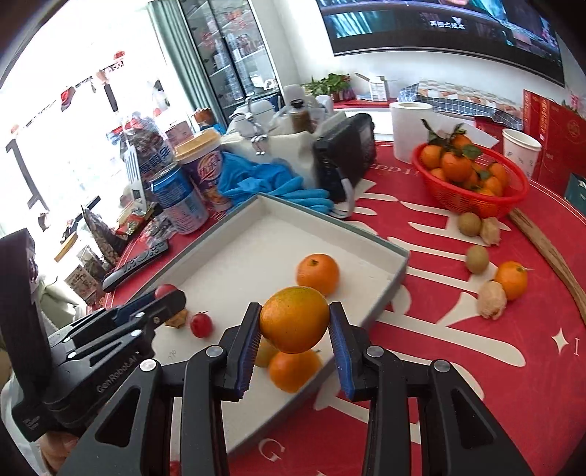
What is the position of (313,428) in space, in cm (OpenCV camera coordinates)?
(1.3, 12.3, 12.1)

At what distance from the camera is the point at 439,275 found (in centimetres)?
17.8

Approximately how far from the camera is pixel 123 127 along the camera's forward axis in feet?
1.04

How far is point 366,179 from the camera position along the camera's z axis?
323 mm

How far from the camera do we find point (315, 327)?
0.10m

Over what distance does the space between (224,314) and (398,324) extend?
0.16 metres

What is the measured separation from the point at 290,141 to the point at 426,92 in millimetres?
1330

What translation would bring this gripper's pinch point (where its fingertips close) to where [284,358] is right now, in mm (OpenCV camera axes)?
(-8, 33, 5)

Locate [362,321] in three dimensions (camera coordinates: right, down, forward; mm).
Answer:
(44, 46, 137)

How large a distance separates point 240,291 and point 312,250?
0.09 meters

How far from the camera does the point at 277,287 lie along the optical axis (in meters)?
0.22

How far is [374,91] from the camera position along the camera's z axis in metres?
1.26

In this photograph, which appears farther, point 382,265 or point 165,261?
point 165,261

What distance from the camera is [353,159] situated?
0.28m

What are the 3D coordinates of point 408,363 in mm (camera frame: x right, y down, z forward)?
(45, 45, 73)

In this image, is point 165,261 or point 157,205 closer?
point 165,261

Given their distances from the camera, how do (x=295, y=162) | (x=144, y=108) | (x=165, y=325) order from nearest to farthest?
(x=165, y=325)
(x=295, y=162)
(x=144, y=108)

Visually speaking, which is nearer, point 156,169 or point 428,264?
point 428,264

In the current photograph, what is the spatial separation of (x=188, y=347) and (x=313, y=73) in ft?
7.04

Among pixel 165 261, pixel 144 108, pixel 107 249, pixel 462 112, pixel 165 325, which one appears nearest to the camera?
pixel 165 325

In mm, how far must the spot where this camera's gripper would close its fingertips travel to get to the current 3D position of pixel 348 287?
81

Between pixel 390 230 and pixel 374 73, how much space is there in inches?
69.77

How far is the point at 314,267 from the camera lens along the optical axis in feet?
0.60

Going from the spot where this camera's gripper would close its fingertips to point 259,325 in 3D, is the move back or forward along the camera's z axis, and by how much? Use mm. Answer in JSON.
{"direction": "back", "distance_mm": 21}

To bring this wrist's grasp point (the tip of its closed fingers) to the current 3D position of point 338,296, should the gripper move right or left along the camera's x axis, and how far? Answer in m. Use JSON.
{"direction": "right", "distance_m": 0.036}

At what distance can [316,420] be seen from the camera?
0.12m

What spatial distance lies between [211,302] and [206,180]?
0.657 ft
